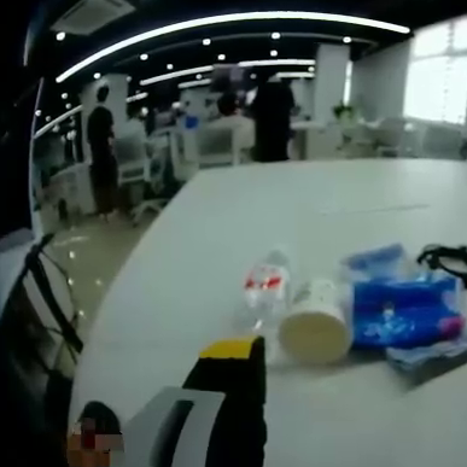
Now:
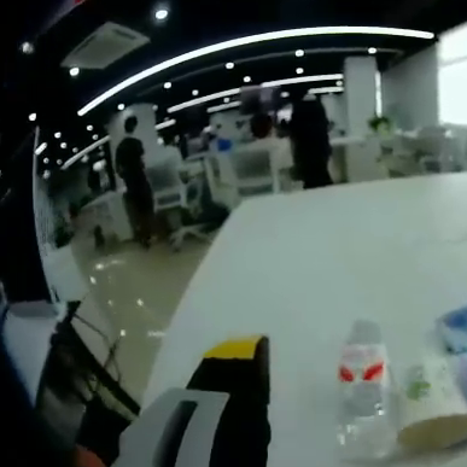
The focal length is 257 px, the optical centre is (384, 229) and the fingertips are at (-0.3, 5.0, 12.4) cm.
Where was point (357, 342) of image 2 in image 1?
[267, 262]
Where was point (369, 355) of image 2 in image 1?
[271, 272]
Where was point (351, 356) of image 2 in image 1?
[258, 271]
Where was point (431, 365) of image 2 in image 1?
[317, 282]
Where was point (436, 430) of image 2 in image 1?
[310, 331]
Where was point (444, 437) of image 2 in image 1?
[324, 347]
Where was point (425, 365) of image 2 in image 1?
[312, 281]
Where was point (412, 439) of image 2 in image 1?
[292, 341]
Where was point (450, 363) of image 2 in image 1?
[338, 287]
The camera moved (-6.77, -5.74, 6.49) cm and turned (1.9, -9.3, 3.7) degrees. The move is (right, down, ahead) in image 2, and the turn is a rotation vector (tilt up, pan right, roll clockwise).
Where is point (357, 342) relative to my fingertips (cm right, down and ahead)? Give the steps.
Match in image 1: (267, 262)
Lens distortion: noticeable, but triangulation still works here
With the camera's turn undone = (267, 262) rotated by (-1.9, 9.3, -3.7) degrees = (316, 274)
Parallax in y = 274 - 342 = -68 px
Pixels from centre = 274 - 229 = 45 px
Depth = (focal length * move down - pixels from centre * move ahead) / parallax = (257 * (-5.74) - 45 * 6.49) / (-68) = (-1475.18 - 292.05) / (-68) = -1767.23 / (-68) = 26.0 cm
Right of the camera ≈ -2.9 cm
Down from the camera ≈ 12.3 cm
From the fingertips = (right, down, depth) - fingertips = (-2.9, 12.3, 26.0) - (-0.3, 5.0, 12.4) = (-2.6, 7.3, 13.6) cm
Is that point where the fingertips would close? no
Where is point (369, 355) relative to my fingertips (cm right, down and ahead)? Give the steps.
Match in image 1: (271, 272)
Lens distortion: too large to triangulate
Depth ≈ 23.1 cm
Right of the camera ≈ -1.5 cm
Down from the camera ≈ 12.4 cm
From the fingertips = (right, down, depth) - fingertips = (-1.5, 12.4, 23.1) - (-0.3, 5.0, 12.4) = (-1.2, 7.4, 10.7) cm
Is that point where the fingertips would close? no
